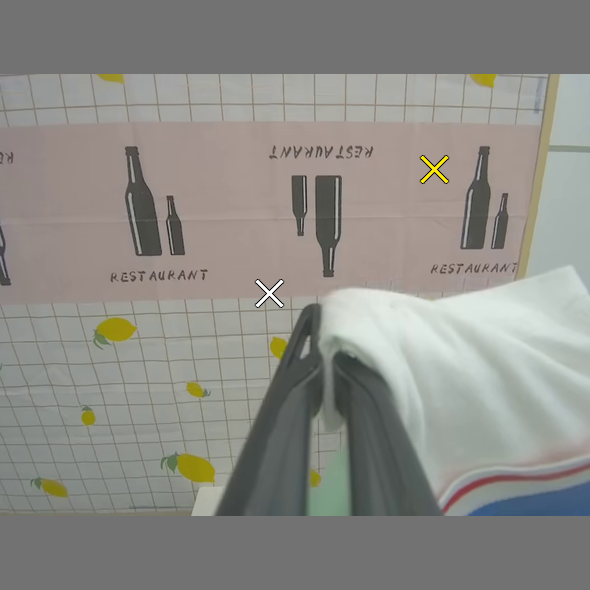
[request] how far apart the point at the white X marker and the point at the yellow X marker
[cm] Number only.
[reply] 37.2
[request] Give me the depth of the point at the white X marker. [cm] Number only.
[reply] 64.6
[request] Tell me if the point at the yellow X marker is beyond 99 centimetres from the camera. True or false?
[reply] false
